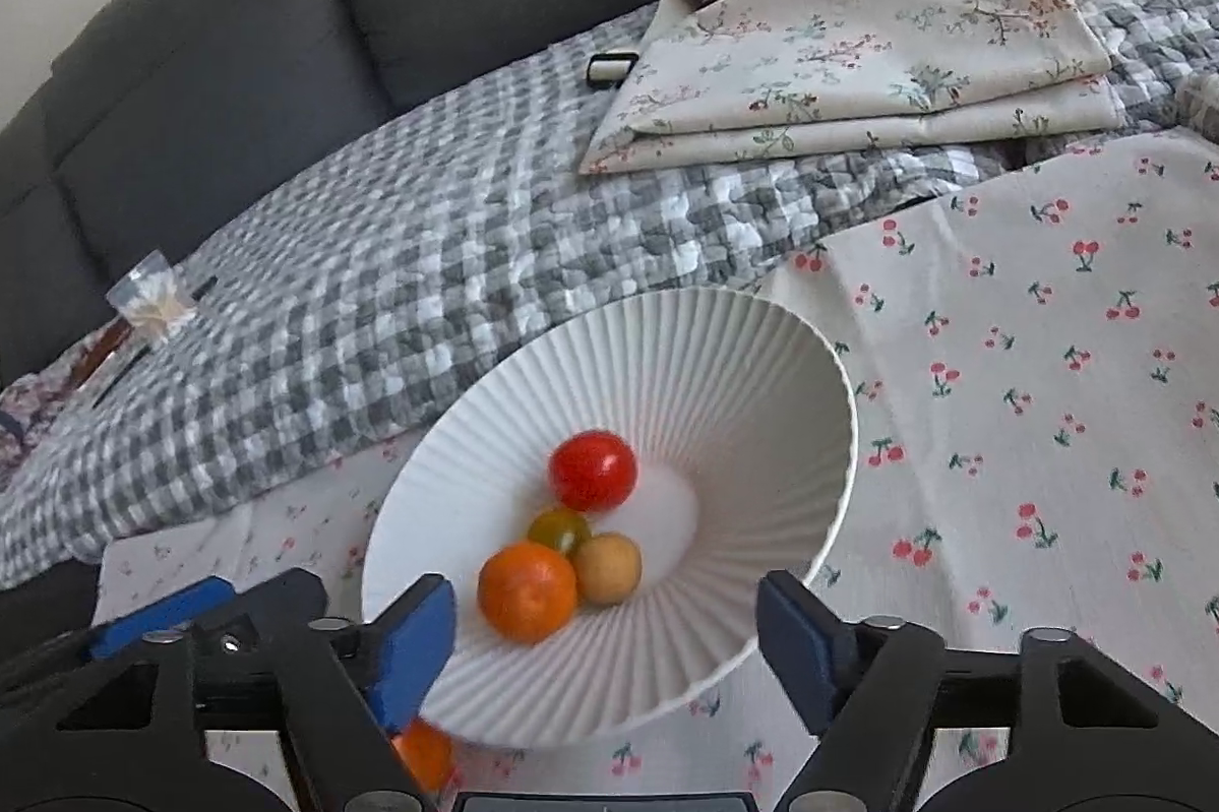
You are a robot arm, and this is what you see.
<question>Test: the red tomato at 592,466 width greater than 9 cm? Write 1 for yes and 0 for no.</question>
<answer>0</answer>
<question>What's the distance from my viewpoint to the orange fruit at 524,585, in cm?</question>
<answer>~26.5 cm</answer>
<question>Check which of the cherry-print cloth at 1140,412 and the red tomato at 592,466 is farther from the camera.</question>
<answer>the red tomato</answer>
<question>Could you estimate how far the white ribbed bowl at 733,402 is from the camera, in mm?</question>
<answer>~309 mm</answer>
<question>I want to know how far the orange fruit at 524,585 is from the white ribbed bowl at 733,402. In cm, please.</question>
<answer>~11.3 cm</answer>
